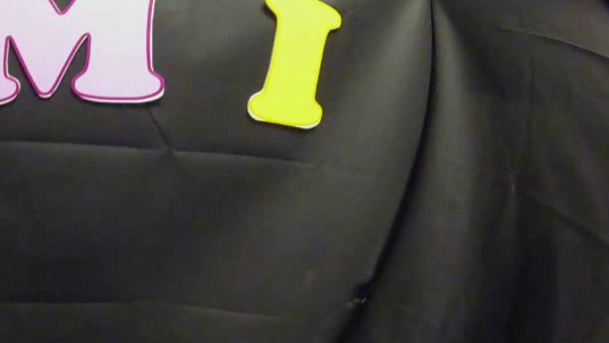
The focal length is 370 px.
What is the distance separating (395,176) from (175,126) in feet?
1.68

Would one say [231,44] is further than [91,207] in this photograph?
Yes

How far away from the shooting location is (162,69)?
1.895 ft

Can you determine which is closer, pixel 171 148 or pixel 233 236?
pixel 171 148

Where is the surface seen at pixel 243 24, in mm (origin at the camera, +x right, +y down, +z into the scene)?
(-83, -310, 631)

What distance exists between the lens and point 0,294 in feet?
1.59

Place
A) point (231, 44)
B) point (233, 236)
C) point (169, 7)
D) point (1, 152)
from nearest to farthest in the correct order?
point (1, 152), point (169, 7), point (231, 44), point (233, 236)

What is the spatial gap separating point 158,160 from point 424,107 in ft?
2.08

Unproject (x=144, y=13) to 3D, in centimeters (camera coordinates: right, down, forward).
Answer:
(-23.1, -32.2, 54.2)

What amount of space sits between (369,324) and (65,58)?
96.9cm

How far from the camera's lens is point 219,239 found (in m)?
0.69

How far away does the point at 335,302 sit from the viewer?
2.897 feet

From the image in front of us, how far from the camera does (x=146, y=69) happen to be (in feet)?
1.85

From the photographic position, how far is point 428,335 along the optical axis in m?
0.79

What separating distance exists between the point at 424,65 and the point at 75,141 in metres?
0.79

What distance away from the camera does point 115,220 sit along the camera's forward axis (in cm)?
58.3

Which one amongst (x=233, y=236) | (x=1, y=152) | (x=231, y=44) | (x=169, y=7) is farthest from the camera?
(x=233, y=236)

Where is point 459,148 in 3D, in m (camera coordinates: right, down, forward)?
(0.366, -0.079, 0.811)

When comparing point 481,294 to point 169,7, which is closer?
point 169,7

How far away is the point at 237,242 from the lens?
70.9cm

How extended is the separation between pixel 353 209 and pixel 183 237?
382 mm

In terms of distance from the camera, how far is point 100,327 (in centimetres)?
59.7

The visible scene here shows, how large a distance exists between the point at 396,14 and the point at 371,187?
0.48 metres
